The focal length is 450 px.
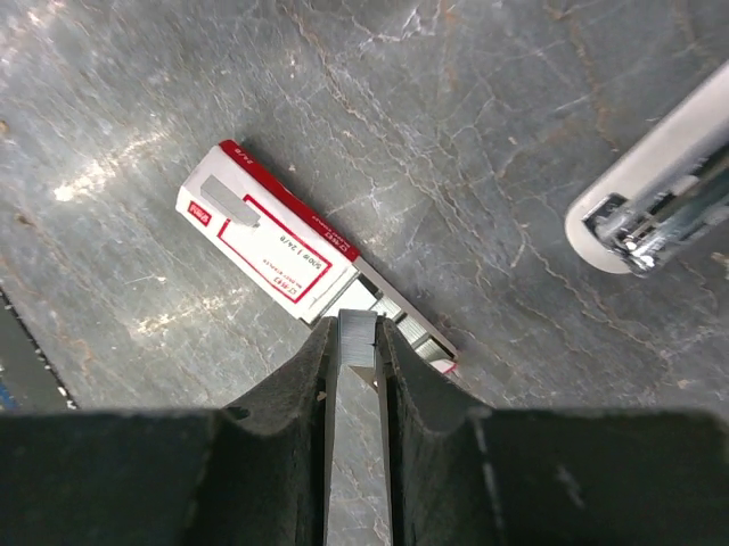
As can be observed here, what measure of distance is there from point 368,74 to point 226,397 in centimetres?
17.8

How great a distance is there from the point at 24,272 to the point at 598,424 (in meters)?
0.31

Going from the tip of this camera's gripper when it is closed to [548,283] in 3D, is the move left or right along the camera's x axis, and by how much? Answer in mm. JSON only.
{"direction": "right", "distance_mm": 70}

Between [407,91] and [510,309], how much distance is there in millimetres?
89

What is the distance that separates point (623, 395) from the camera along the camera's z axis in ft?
0.55

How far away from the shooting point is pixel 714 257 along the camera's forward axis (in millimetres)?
142

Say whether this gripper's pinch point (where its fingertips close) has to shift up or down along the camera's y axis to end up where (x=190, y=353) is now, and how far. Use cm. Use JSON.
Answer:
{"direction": "down", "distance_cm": 2.4}

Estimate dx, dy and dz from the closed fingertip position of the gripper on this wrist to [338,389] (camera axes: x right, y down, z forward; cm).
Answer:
(-0.9, 3.7, 6.3)

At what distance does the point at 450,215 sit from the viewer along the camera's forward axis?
0.16 m

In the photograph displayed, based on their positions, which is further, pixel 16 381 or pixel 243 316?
pixel 16 381

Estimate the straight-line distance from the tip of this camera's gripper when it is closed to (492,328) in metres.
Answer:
0.06

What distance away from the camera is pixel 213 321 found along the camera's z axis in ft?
0.73

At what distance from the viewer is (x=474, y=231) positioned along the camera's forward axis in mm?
164

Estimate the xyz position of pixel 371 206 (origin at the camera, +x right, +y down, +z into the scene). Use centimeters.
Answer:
(0.4, -2.6, 17.3)

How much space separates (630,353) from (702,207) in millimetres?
66

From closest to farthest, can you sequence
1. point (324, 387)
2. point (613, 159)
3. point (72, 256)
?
point (324, 387) < point (613, 159) < point (72, 256)

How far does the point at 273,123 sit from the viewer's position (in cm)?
17.3

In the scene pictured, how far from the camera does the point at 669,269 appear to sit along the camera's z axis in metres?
0.15

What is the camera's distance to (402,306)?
0.581 ft

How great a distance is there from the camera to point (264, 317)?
0.21 meters

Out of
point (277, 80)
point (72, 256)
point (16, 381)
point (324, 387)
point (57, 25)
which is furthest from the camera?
point (16, 381)

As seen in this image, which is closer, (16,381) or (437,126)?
(437,126)

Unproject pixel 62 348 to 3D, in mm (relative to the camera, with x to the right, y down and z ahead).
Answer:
(-185, 46, 272)

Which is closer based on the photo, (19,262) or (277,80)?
(277,80)

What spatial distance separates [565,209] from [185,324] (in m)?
0.18

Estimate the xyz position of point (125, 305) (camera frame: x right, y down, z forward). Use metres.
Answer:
(-0.128, 0.017, 0.239)

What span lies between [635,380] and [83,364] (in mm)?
293
